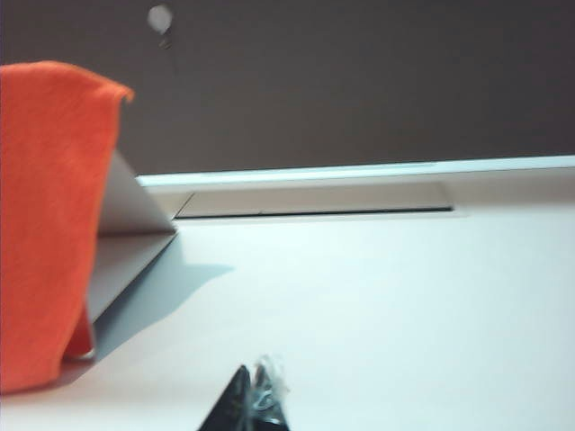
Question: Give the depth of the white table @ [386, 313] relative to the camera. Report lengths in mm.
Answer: 355 millimetres

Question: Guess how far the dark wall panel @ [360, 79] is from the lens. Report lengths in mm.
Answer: 570 millimetres

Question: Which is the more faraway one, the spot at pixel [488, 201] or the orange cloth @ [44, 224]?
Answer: The spot at pixel [488, 201]

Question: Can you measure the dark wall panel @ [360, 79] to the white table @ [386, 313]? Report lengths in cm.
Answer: 34.9 centimetres

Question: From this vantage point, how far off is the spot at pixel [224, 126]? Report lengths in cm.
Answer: 62.5 centimetres

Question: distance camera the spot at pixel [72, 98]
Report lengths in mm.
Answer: 305 millimetres

